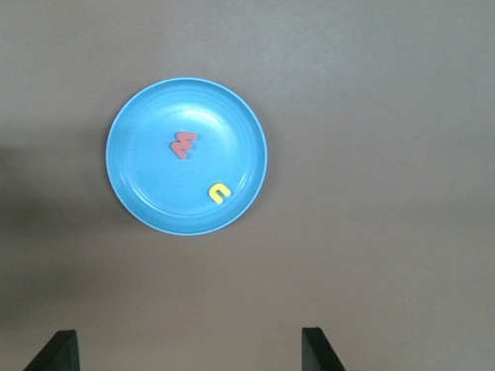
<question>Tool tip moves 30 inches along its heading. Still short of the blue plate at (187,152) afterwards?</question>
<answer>no</answer>
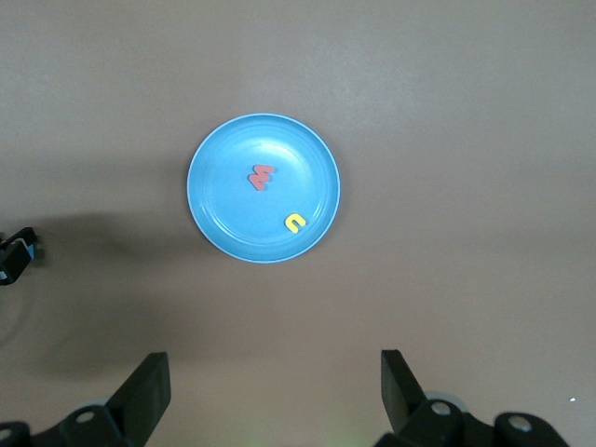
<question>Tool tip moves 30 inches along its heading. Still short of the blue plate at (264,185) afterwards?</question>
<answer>no</answer>
